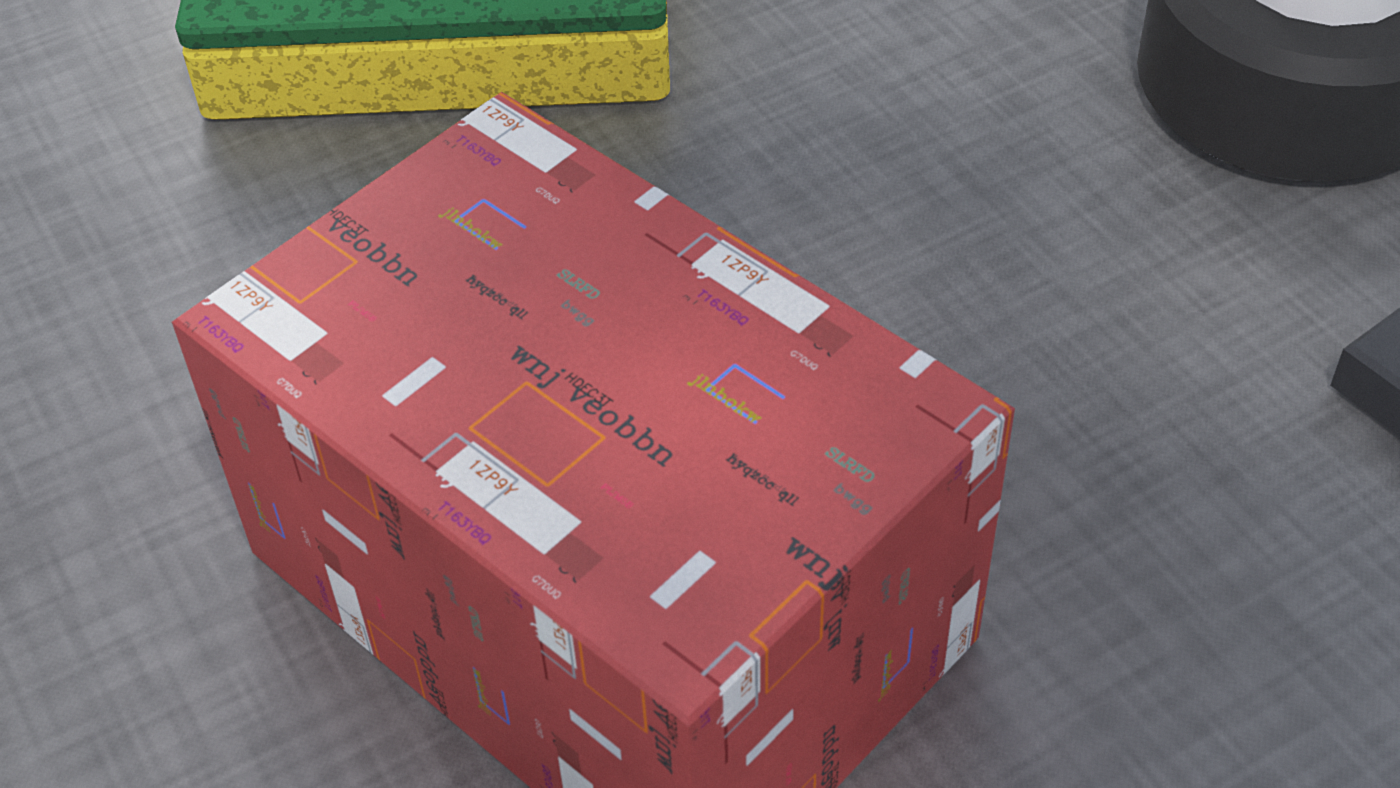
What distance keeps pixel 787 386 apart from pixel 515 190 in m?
0.065

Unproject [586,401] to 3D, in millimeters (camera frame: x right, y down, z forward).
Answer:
(-18, 1, 299)

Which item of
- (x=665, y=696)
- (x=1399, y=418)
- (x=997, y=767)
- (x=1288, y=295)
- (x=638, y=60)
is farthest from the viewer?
(x=638, y=60)

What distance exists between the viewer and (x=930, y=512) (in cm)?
29.2

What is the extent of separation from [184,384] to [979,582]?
171 millimetres

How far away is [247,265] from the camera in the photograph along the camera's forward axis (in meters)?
0.415

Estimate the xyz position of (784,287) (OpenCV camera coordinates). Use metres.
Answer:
(0.014, -0.018, 0.314)

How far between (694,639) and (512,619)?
0.031 meters

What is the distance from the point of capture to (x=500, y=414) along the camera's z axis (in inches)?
11.74

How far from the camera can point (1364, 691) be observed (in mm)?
339

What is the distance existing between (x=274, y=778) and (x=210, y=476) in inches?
2.79

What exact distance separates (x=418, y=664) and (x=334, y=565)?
0.074ft

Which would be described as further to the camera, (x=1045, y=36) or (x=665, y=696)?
(x=1045, y=36)

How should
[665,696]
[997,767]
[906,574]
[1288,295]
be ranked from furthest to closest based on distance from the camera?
[1288,295] → [997,767] → [906,574] → [665,696]

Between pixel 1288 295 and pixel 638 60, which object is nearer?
pixel 1288 295

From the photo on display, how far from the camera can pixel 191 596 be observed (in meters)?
0.358

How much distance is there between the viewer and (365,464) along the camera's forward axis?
292 millimetres

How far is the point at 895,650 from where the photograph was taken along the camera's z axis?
0.314m

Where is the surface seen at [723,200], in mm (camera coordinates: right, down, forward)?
(5, -43, 424)

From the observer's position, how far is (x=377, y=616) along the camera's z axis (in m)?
0.332

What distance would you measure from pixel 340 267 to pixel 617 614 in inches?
3.37

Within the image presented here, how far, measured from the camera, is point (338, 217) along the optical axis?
1.075 ft
